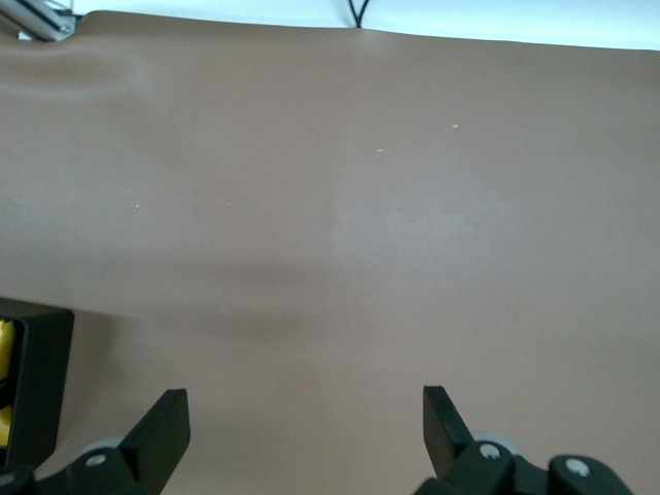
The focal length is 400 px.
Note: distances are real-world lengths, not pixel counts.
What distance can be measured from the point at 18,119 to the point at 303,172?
1.428ft

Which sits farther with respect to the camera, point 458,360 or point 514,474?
point 458,360

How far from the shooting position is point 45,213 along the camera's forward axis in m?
0.588

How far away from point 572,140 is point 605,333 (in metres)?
0.280

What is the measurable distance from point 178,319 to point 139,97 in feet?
1.088

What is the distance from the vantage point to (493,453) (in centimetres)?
10.1

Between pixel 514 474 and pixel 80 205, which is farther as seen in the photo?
pixel 80 205

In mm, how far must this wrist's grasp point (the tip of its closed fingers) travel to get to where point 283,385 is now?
442

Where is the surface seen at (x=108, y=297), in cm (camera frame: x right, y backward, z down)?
(-33.1, -58.6, 7.2)

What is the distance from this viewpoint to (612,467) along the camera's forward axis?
0.566 meters

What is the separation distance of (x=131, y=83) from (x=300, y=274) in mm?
378

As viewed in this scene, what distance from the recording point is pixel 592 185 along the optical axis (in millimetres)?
564

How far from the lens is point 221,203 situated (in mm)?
580

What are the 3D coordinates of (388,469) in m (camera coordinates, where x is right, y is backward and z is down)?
(0.081, -0.574, 0.319)

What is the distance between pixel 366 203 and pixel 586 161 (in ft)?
1.045

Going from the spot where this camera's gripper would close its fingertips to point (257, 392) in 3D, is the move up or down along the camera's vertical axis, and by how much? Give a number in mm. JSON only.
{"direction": "down", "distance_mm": 149}

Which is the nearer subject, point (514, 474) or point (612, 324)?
point (514, 474)

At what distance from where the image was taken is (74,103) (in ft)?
1.925

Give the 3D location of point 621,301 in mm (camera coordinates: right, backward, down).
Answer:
(412, -564, 75)

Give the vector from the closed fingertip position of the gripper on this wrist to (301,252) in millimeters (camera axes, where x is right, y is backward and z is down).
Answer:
(-34, -413, -55)

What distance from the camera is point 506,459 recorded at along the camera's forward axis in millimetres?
100

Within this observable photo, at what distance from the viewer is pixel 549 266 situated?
1.859 ft

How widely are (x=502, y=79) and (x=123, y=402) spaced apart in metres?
0.727

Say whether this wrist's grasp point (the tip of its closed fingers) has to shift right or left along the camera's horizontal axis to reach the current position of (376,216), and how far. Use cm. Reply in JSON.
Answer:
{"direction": "right", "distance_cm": 7.4}

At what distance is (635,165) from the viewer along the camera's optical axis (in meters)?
0.561
